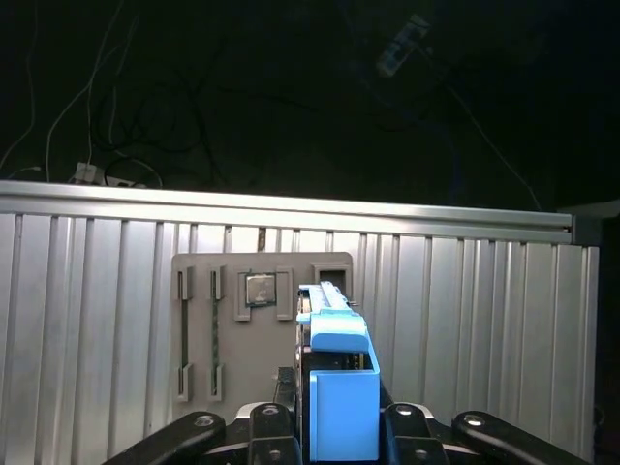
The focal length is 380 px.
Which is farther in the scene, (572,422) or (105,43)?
(105,43)

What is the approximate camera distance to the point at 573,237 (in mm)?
464

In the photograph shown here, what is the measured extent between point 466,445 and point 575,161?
1583 mm

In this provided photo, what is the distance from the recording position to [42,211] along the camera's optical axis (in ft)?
1.433

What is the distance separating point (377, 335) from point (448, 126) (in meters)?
1.084

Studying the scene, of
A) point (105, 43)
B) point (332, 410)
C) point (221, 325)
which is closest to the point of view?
point (332, 410)

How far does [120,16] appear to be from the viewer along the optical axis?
1.274m

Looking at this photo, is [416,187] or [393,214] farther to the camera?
[416,187]

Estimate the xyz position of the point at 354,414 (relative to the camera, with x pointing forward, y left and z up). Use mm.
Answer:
(109, -13, -50)

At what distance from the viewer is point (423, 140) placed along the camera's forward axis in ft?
4.328

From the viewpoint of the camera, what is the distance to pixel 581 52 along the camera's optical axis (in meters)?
1.368

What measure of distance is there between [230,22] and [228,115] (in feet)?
1.042

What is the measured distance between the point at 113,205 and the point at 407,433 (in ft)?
1.428

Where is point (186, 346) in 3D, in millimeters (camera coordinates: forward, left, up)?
(429, 139, -122)

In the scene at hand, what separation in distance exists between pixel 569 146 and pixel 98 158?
1632 millimetres

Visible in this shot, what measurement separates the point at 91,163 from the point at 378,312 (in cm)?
118.6

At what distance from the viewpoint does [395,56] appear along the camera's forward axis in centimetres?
131.1

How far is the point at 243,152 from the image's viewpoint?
128.6 centimetres

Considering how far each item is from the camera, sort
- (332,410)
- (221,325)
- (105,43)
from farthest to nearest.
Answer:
(105,43) → (221,325) → (332,410)

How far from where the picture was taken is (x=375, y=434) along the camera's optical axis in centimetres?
10.8

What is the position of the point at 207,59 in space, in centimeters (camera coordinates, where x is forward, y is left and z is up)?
(128.1, 34.4, 60.0)

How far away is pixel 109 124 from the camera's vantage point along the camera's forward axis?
1265 mm

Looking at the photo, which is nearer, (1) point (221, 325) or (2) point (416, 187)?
(1) point (221, 325)
